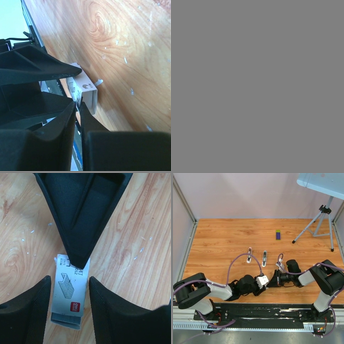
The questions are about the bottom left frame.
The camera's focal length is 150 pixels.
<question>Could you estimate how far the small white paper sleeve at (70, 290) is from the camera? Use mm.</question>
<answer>Estimated at 136 mm.</answer>
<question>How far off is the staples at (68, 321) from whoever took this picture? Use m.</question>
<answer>Its depth is about 0.134 m.</answer>
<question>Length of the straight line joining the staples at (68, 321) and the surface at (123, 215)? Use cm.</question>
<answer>They're about 12.5 cm apart.</answer>
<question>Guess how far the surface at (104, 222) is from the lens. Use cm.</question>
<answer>About 11.7 cm.</answer>
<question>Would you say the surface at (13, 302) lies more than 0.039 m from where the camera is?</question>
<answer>Yes.</answer>
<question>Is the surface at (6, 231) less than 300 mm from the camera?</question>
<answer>Yes.</answer>
